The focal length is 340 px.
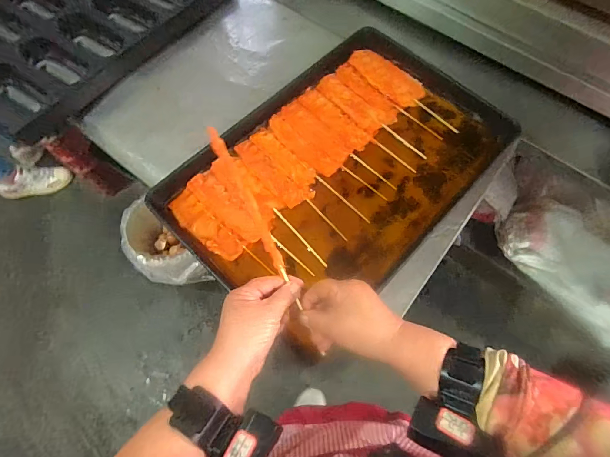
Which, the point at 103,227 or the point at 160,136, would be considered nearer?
the point at 160,136

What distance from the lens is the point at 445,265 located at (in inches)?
48.04

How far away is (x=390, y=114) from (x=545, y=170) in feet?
2.47

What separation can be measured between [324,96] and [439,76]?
247 mm

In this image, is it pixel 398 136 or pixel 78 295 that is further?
pixel 78 295

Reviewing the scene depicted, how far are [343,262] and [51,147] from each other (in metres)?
1.16

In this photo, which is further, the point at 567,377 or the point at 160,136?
the point at 567,377

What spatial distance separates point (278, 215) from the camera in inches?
24.52

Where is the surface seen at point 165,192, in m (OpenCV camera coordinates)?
(-0.244, -0.065, 0.622)

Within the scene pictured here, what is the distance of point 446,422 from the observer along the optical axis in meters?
0.28

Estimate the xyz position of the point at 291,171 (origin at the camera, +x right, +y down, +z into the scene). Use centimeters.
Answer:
(-2.5, -10.8, 65.0)

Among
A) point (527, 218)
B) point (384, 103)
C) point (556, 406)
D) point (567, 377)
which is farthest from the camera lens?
point (567, 377)

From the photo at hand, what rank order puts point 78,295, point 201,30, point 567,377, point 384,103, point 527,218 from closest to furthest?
point 384,103, point 201,30, point 527,218, point 567,377, point 78,295

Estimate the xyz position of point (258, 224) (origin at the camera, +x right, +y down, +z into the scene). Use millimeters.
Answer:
(-80, -7, 615)

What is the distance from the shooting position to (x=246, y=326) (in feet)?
1.11

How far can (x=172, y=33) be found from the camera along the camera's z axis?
0.77 meters

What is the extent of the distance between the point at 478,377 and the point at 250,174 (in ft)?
1.63

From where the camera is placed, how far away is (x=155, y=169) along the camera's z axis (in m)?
0.69

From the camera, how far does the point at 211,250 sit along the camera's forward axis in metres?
0.60

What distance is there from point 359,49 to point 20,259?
1.52m

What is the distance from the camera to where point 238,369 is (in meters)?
0.33

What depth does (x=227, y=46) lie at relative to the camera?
0.82 metres

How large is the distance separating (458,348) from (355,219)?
341 mm
